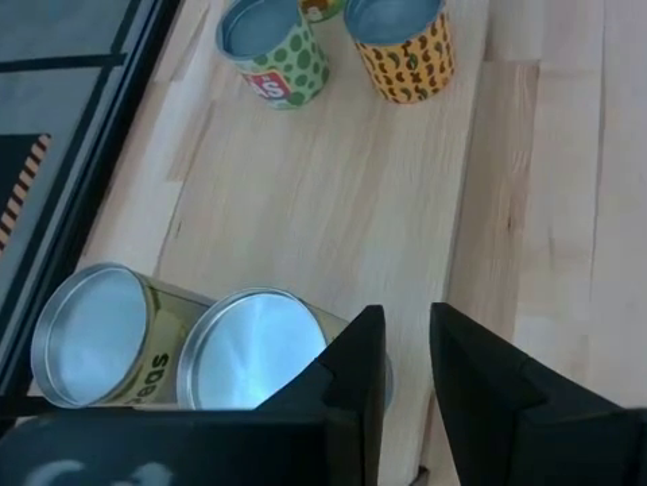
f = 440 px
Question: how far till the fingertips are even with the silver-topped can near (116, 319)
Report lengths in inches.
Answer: about 3.3in

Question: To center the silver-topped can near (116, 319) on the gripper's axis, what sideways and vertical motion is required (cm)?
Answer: left: 12.8cm and down: 4.6cm

